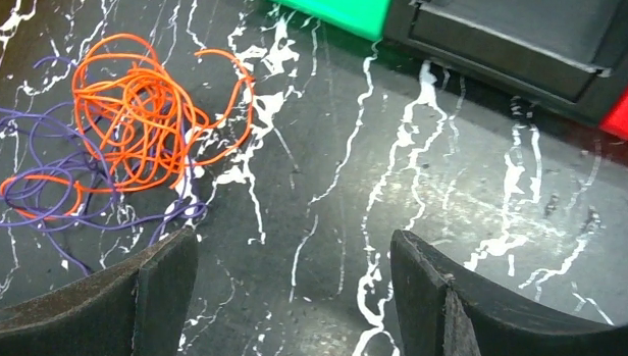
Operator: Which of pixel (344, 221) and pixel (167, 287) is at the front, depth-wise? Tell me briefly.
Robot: Pixel (167, 287), it seems.
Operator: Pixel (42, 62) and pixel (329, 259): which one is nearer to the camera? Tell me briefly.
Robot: Pixel (329, 259), it seems.
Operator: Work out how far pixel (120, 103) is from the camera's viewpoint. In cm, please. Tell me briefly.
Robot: I'd estimate 29.7 cm.
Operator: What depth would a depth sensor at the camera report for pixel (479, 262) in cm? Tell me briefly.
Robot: I'd estimate 24.6 cm.
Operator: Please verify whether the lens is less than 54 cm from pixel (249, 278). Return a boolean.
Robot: true
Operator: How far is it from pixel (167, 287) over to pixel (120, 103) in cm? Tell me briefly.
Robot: My estimate is 21.6 cm.
